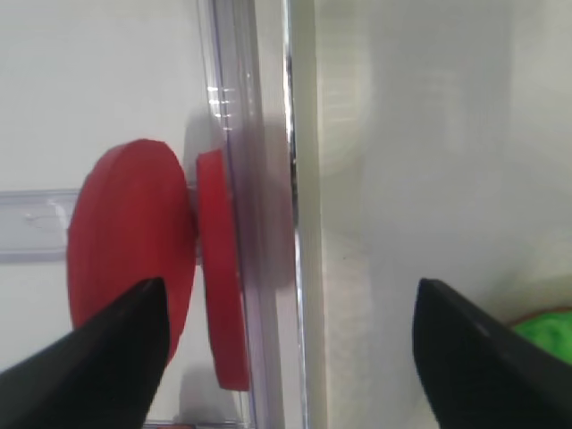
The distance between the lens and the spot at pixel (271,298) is 202 millimetres.
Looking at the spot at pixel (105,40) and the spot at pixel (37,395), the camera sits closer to the spot at pixel (37,395).
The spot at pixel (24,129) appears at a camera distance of 191 millimetres.
